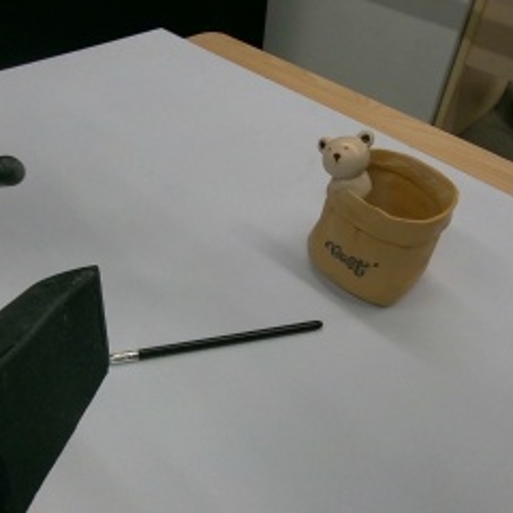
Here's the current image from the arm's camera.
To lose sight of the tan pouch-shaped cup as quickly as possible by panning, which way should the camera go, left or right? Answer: Left.
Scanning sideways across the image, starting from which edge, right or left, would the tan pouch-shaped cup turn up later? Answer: Left.
